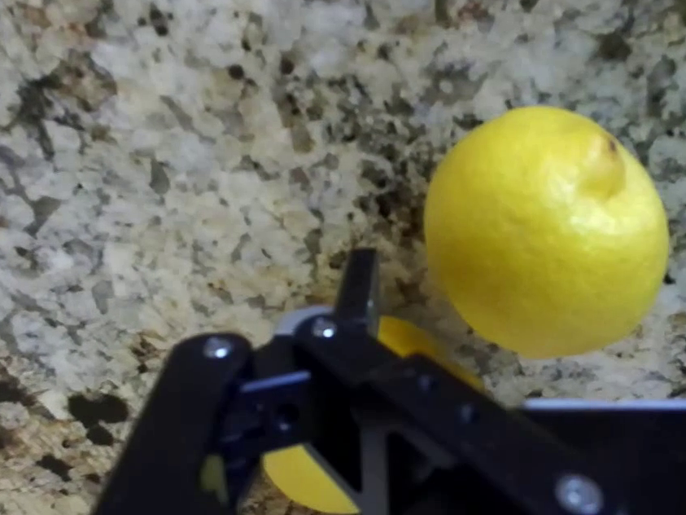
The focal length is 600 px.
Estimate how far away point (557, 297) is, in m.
0.135
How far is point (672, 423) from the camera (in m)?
0.092
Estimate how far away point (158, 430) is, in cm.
8.7
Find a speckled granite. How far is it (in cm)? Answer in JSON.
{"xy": [198, 92], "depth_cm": 17.3}
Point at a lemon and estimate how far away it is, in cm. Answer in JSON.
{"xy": [545, 216], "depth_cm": 13.0}
